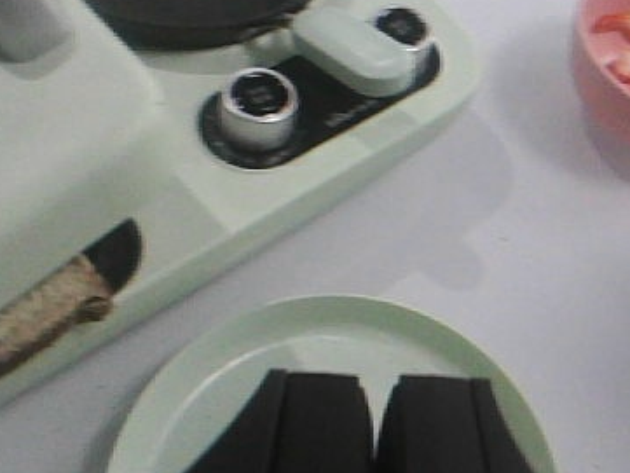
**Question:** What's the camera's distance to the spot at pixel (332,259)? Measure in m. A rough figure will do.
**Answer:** Somewhere near 0.43m.

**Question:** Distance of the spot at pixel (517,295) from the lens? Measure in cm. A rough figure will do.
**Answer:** Estimated at 43cm.

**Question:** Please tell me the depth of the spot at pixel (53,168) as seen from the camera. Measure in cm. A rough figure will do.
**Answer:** Maybe 28cm.

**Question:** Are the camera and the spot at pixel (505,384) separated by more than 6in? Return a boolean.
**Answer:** true

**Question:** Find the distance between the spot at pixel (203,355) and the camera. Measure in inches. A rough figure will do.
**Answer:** I'd say 15in.

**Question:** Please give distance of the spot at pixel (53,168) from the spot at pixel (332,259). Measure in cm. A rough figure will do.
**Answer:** Around 18cm, point to point.

